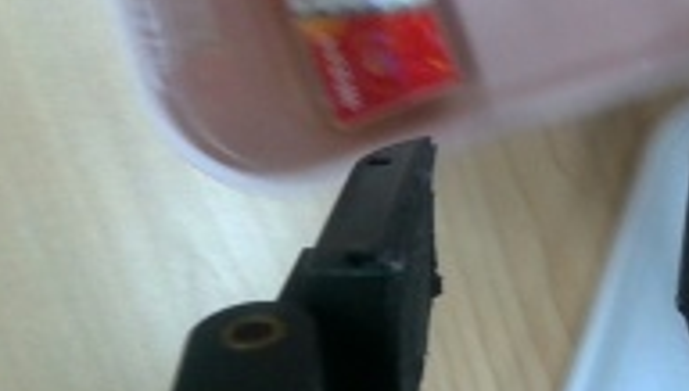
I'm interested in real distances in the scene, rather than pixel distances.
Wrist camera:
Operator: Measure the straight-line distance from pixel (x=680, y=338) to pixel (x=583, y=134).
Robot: 82 mm
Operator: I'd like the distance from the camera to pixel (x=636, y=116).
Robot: 257 mm
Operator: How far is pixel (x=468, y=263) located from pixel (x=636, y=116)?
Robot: 78 mm
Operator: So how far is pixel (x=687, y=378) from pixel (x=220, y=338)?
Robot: 241 mm
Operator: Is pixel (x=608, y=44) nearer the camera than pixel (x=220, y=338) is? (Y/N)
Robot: N
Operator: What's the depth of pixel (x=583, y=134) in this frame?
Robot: 259 mm
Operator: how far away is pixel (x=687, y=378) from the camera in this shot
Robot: 266 mm
